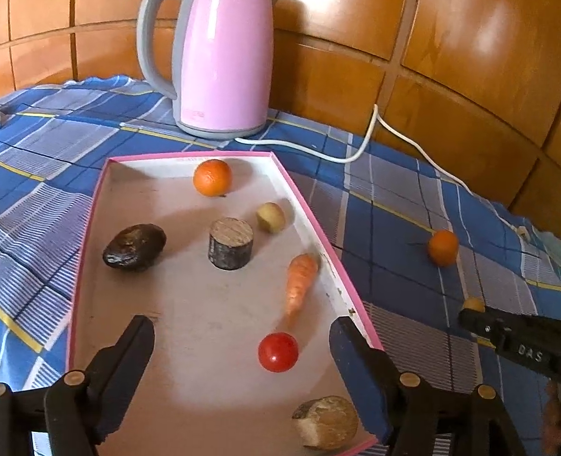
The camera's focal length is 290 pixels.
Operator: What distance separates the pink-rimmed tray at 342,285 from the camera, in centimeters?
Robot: 21.2cm
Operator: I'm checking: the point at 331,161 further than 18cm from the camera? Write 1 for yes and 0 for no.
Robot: 1
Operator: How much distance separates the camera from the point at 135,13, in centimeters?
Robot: 45.5cm
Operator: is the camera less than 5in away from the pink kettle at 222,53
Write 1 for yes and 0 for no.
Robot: 0
